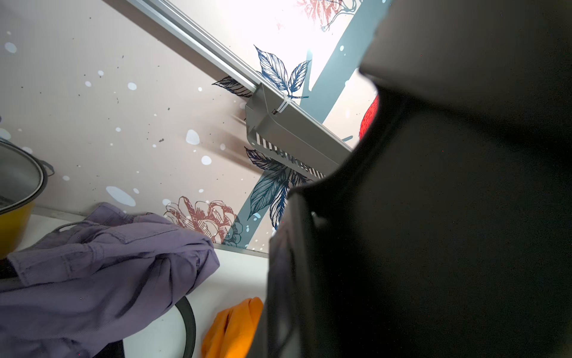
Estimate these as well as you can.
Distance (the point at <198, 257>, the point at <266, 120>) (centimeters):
28.7
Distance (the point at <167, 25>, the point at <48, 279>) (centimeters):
34.6
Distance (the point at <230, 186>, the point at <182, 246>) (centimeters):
20.4
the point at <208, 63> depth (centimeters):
40.1
